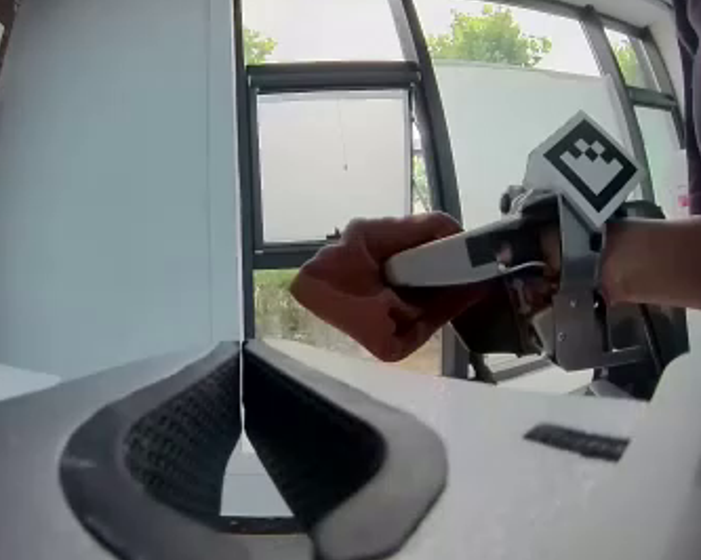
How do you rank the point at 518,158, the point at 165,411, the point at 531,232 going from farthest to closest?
1. the point at 518,158
2. the point at 531,232
3. the point at 165,411

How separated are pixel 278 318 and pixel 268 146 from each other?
78.6cm

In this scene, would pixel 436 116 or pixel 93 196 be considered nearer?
pixel 93 196

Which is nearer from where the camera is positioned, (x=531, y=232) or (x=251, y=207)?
(x=531, y=232)

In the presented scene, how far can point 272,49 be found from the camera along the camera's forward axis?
49.88 inches

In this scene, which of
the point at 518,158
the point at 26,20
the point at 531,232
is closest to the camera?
the point at 531,232

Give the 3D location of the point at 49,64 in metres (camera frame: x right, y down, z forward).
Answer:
(-1.222, -0.862, 0.713)

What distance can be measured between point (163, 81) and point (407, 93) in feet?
3.89

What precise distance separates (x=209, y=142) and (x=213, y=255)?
40.9 cm

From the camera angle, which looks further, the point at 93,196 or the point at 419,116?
the point at 419,116

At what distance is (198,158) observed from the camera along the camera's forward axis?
95.1cm

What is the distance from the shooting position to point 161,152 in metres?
0.91

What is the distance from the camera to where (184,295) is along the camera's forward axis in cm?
98.8

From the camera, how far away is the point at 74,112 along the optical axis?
31.03 inches

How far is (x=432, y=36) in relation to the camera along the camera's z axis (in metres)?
1.47

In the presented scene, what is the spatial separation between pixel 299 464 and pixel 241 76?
149.0cm

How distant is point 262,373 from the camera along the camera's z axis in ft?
0.33

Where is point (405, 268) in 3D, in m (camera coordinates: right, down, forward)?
(0.039, -0.008, 0.240)

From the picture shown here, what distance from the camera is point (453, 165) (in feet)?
4.82

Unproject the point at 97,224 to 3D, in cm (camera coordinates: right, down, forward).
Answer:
(-87.4, -15.3, 87.5)

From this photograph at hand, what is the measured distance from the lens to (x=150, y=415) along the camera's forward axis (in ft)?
0.20

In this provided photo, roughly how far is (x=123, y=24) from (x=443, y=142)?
155.5cm

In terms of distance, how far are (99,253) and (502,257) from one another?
3.836 feet
